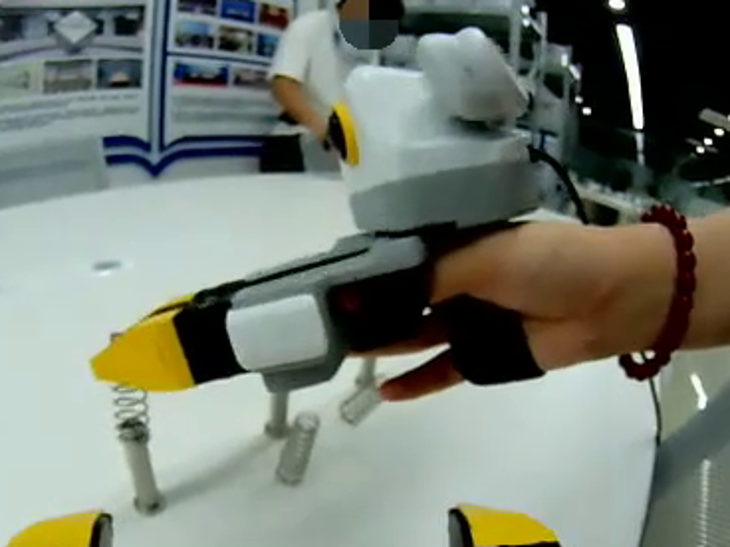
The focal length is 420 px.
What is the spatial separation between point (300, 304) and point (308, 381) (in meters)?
0.040

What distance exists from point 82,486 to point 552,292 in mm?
246

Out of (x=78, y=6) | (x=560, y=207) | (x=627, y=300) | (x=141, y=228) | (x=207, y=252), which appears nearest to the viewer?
(x=627, y=300)

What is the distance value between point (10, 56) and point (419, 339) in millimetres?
2224

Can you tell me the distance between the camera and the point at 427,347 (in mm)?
199

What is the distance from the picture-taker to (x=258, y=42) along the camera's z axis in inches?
94.02

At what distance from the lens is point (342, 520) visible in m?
0.193

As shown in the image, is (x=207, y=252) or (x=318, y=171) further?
(x=318, y=171)

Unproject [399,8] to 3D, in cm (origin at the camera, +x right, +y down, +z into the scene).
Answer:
(18.2, -98.7, 135.3)

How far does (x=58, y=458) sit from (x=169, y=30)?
95.77 inches

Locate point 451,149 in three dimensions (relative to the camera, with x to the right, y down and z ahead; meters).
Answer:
(0.030, -0.041, 0.134)

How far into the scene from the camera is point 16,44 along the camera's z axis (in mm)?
1257

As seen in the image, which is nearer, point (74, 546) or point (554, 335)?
point (74, 546)

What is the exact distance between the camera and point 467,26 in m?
2.402

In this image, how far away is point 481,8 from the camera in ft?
6.862

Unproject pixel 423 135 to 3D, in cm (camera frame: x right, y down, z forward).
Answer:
(2.1, -4.6, 13.6)

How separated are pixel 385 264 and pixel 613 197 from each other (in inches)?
220.60

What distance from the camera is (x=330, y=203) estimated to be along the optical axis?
38.51 inches

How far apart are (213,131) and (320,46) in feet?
3.951

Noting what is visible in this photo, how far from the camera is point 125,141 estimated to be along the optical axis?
194.2 centimetres

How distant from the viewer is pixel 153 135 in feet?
6.762

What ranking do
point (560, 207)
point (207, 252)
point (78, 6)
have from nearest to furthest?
point (207, 252) → point (78, 6) → point (560, 207)

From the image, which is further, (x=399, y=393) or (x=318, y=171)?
(x=318, y=171)
